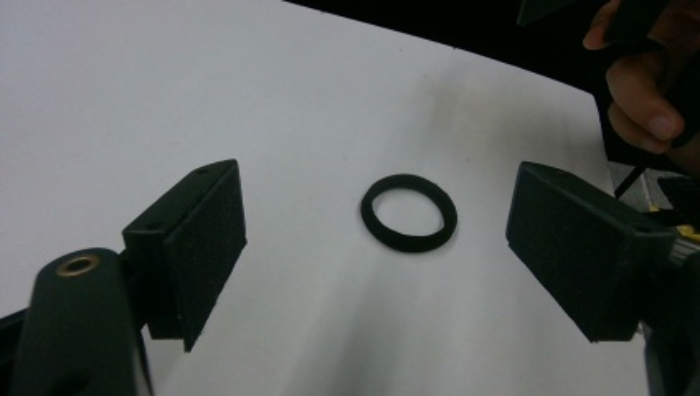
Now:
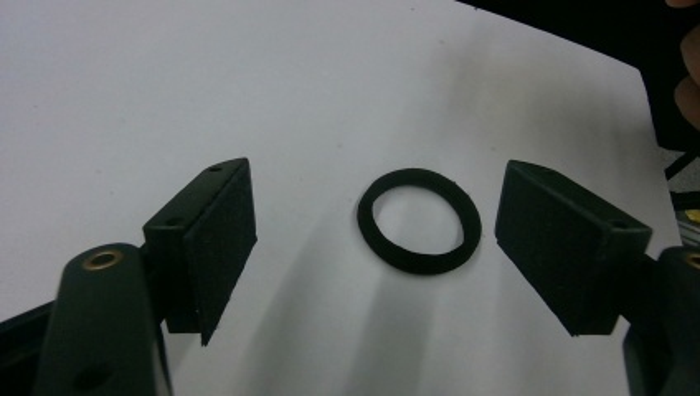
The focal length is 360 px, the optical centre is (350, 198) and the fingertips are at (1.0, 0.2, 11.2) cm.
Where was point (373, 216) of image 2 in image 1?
[373, 211]
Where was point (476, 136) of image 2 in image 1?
[454, 150]
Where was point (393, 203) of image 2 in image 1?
[388, 201]
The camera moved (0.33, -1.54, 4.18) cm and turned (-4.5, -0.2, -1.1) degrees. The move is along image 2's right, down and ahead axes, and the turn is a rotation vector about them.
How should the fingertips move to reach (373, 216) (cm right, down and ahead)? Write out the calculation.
Same point in image 1: (373, 211)
Lens distortion: small
With the camera's turn undone = (373, 211) rotated by (4.5, 0.2, 1.1) degrees = (374, 183)
Disparity in y = 183 - 216 = -33 px
Pixels from centre = 183 - 198 = -15 px
Depth = (focal length × move down - pixels from centre × move ahead) / disparity = (360 × (-1.54) - (-15) × 4.18) / (-33) = (-554.4 - (-62.7)) / (-33) = -491.7 / (-33) = 14.9 cm
Right of the camera = (x - centre x) × depth / focal length = (373 - 350) × 14.9 / 360 = 1.0 cm
Down from the camera = (y - centre y) × depth / focal length = (216 - 198) × 14.9 / 360 = 0.7 cm
Offset = (right, down, depth) - fingertips = (1.0, 0.7, 14.9) - (1.0, 0.2, 11.2) = (0.0, 0.5, 3.7) cm
Is that point where the fingertips would close? no
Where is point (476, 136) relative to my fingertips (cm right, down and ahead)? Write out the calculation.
Same point in image 1: (454, 150)
Lens distortion: small
With the camera's turn undone = (454, 150) rotated by (4.5, 0.2, 1.1) degrees = (458, 123)
Disparity in x = 458 - 476 = -18 px
Pixels from centre = 458 - 350 = 108 px
Depth = (focal length × move right - pixels from centre × move ahead) / disparity = (360 × 0.33 - 108 × 4.18) / (-18) = (118.8 - 451.44) / (-18) = -332.64 / (-18) = 18.5 cm
Right of the camera = (x - centre x) × depth / focal length = (476 - 350) × 18.5 / 360 = 6.5 cm
Down from the camera = (y - centre y) × depth / focal length = (136 - 198) × 18.5 / 360 = -3.2 cm
Offset = (right, down, depth) - fingertips = (6.5, -3.2, 18.5) - (1.0, 0.2, 11.2) = (5.5, -3.4, 7.3) cm
Is that point where the fingertips would close? no
